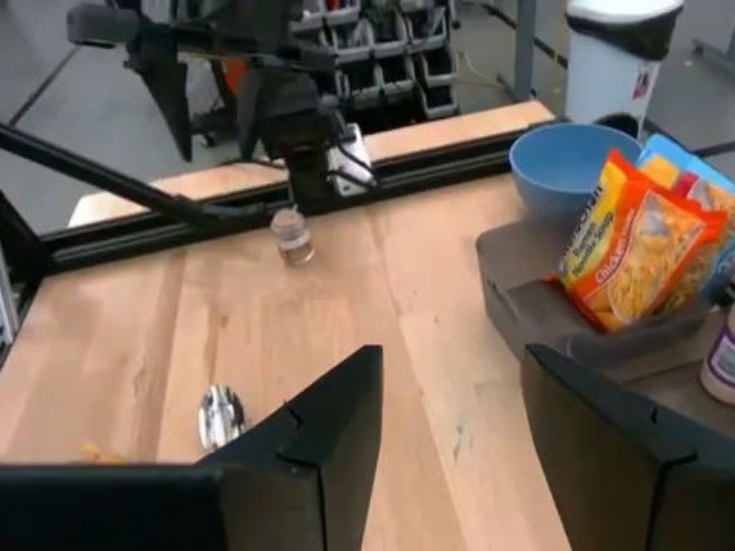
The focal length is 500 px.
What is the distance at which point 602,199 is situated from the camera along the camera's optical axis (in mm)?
425

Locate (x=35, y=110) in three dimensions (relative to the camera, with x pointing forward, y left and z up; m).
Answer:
(3.369, 2.161, 1.077)

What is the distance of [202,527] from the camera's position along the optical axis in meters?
0.036

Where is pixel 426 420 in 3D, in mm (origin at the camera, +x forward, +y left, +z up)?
(418, -51, -124)

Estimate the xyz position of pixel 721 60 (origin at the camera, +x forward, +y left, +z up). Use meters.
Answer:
(2.592, -1.974, 1.200)

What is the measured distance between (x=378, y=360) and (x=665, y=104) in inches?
115.53

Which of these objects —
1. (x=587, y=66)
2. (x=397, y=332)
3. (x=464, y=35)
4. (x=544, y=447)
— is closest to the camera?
(x=544, y=447)

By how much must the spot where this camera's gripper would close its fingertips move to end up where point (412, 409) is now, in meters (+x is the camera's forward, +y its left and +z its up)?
(0.320, -0.022, -0.097)

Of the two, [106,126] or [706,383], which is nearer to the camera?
[706,383]

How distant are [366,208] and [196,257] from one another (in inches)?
8.83

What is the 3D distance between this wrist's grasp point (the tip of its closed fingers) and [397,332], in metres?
0.389

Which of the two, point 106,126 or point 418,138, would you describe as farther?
point 106,126

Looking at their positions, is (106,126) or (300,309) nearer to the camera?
(300,309)

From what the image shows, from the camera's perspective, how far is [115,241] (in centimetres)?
66.2

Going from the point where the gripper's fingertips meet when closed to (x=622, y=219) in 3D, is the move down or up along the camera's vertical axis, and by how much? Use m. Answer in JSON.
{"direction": "up", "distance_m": 0.068}

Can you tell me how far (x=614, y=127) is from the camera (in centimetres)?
62.8

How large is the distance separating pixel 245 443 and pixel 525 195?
1.766 ft

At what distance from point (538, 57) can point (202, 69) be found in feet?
6.529

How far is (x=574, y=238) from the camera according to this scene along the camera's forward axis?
0.455 m

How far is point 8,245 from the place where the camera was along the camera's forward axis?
0.611 meters

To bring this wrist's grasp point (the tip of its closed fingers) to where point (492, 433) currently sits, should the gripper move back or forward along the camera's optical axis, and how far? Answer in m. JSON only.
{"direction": "forward", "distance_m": 0.290}

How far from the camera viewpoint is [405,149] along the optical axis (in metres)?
0.735

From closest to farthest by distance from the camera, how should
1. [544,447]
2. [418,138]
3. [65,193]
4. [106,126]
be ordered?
1. [544,447]
2. [418,138]
3. [65,193]
4. [106,126]

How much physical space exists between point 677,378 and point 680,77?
292.6 cm

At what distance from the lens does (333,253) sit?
60.2 cm

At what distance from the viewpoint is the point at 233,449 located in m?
0.063

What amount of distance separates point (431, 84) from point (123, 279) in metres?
1.894
